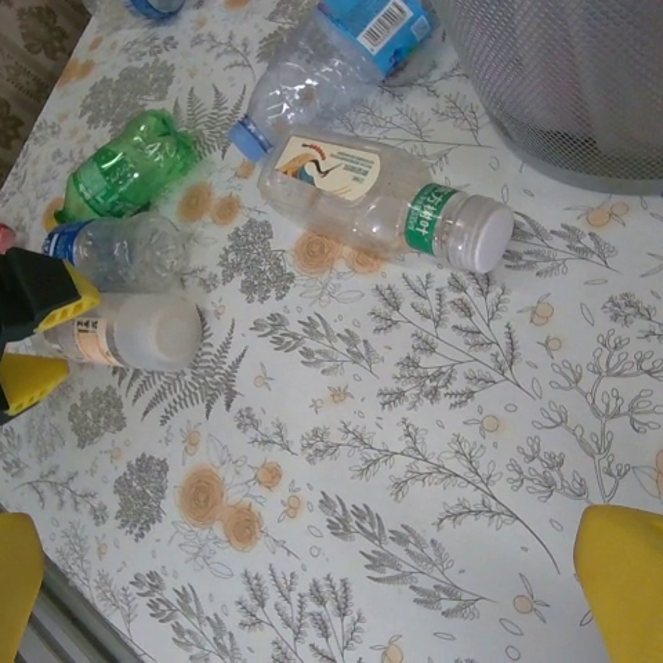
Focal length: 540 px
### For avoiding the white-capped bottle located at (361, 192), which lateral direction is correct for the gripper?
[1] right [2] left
2

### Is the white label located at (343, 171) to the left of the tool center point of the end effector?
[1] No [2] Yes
1

